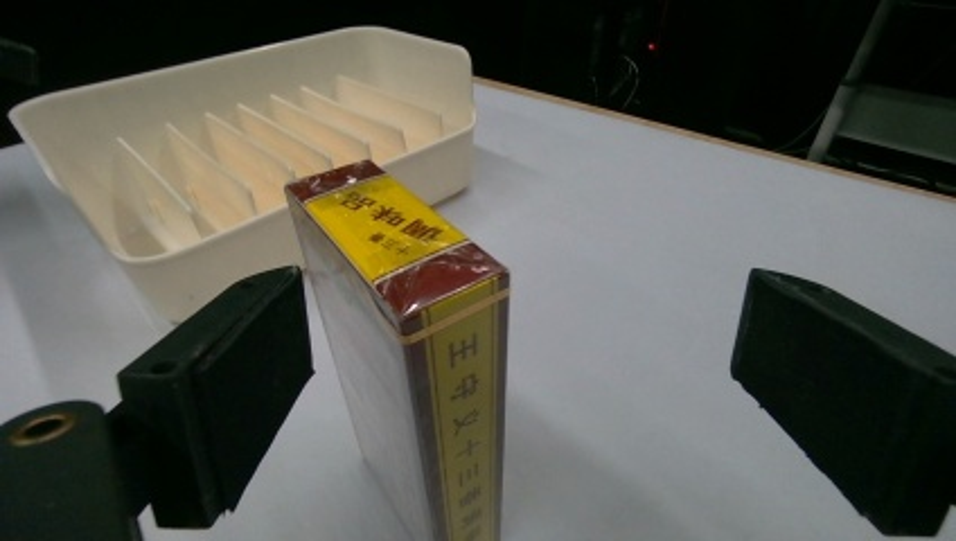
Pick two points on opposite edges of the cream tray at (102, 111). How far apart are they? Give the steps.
Real size ≈ 22.9 cm
Edge pixels: (84, 215), (472, 129)
Size in pixels = √((472 - 84)² + (215 - 129)²) = 397 px
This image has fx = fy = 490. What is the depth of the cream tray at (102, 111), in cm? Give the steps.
Depth = focal length × real size / size in pixels = 490 × 22.9 / 397 = 28.3 cm
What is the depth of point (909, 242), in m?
0.285
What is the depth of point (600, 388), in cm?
21.1
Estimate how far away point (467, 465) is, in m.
0.116
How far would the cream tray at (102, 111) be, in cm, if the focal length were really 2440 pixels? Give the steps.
Depth = focal length × real size / size in pixels = 2440 × 22.9 / 397 = 140.7 cm
